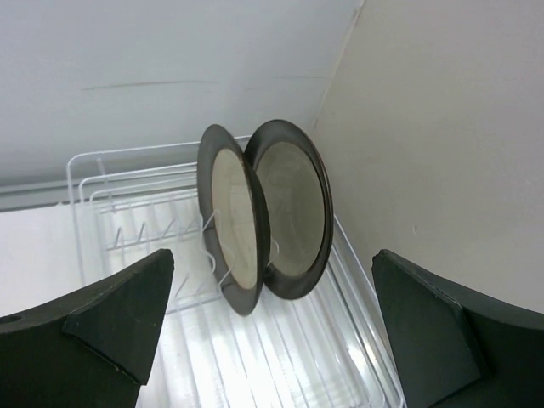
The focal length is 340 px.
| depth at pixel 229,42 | 44.0 centimetres |
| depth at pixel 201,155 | 46.8 centimetres |
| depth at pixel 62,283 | 42.4 centimetres |
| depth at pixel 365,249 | 54.1 centimetres |
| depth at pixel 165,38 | 40.6 centimetres |
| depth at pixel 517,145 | 30.9 centimetres |
